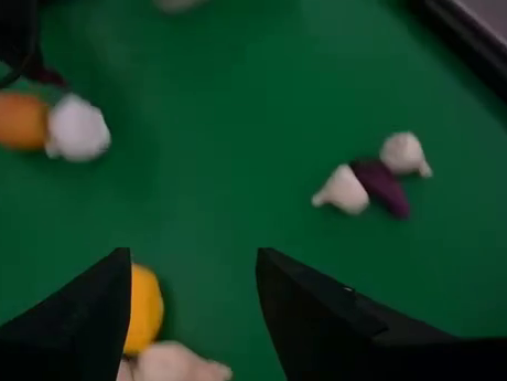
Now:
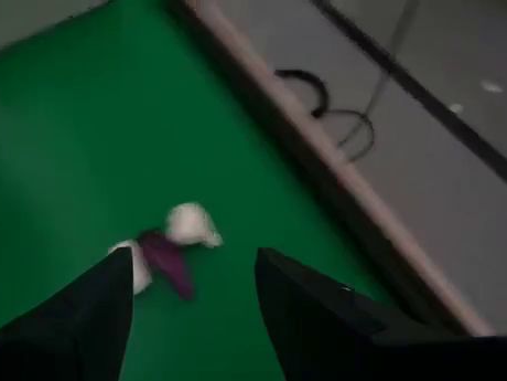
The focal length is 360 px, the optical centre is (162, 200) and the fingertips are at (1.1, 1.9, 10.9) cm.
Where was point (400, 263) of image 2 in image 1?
out of view
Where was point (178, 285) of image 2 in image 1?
[392, 206]
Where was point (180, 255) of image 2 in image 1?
[394, 180]
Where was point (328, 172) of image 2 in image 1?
out of view
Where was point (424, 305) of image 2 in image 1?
out of view
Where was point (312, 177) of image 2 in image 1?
out of view
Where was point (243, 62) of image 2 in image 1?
out of view
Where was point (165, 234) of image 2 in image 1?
[378, 161]
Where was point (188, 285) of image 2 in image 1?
[403, 206]
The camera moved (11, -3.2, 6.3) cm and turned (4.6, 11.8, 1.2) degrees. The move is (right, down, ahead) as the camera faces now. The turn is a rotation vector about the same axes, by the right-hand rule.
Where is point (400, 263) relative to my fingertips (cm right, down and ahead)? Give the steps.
Same point in image 1: out of view, so can't triangulate
Estimated depth ≈ 23.2 cm
Right of the camera ≈ 15.5 cm
Down from the camera ≈ 4.1 cm
From the fingertips = (right, down, depth) − fingertips = (15.5, 4.1, 23.2) − (1.1, 1.9, 10.9) = (14.4, 2.2, 12.3) cm
Would the fingertips close on that exact spot? no
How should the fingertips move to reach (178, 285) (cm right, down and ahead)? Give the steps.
Same point in image 1: (392, 206)
Lens distortion: small
Without the rotation = (392, 206) rotated by (-4.6, -11.8, -1.2) degrees = (300, 229)
Shift in x = 300 − 178 = 122 px
Pixels from centre = 300 − 162 = 138 px
Depth = (focal length × move right − pixels from centre × move ahead) ÷ shift = (360 × 11 − 138 × 6.3) ÷ 122 = (3960 − 869.4) ÷ 122 = 3090.6 ÷ 122 = 25.3 cm
Right of the camera = (x − centre x) × depth ÷ focal length = (178 − 162) × 25.3 ÷ 360 = 1.1 cm
Down from the camera = (y − centre y) × depth ÷ focal length = (285 − 200) × 25.3 ÷ 360 = 6.0 cm
From the fingertips = (right, down, depth) − fingertips = (1.1, 6.0, 25.3) − (1.1, 1.9, 10.9) = (0.0, 4.1, 14.4) cm
Would the fingertips close on that exact spot? no
